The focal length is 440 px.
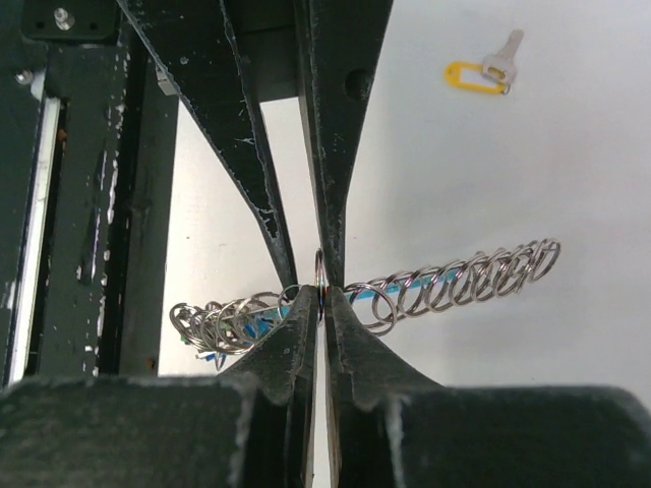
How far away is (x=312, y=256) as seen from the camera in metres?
0.32

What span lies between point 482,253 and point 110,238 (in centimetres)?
27.2

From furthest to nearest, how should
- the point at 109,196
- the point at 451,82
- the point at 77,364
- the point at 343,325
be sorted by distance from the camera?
the point at 451,82 > the point at 109,196 > the point at 77,364 > the point at 343,325

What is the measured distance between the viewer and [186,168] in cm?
32.7

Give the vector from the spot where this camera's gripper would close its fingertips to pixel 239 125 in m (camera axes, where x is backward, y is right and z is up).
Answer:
(0.027, -0.022, 0.050)

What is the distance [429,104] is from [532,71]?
8.9 cm

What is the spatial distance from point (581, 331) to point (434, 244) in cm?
12.2

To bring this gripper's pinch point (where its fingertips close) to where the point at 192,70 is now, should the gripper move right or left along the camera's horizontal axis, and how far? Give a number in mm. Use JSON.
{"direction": "left", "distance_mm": 31}

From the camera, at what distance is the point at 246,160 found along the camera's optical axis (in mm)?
129

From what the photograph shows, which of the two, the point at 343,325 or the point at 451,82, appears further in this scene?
the point at 451,82

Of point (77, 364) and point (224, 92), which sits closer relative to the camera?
point (224, 92)

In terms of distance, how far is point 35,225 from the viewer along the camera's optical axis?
0.31m

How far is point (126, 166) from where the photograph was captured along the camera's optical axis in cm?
33.0

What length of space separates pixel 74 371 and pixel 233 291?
0.12 meters

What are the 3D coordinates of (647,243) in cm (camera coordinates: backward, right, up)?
(-32.5, 24.2, 0.0)

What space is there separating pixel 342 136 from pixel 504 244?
234mm

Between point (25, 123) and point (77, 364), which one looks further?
point (25, 123)

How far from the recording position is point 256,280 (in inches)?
12.40

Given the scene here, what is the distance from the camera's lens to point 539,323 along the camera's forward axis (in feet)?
1.03

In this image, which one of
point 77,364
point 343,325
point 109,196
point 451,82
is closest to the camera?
point 343,325

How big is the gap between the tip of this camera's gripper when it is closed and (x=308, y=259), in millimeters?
170

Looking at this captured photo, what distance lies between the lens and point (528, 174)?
1.090 feet

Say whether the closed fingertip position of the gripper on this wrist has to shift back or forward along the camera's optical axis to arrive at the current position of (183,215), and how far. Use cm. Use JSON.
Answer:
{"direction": "forward", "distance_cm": 17.2}

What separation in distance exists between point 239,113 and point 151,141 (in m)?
0.25

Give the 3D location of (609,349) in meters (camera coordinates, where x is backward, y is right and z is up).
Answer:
(-0.312, 0.205, -0.076)

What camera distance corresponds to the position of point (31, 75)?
33.0 cm

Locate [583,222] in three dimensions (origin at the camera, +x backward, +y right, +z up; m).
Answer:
(-0.327, 0.194, 0.017)
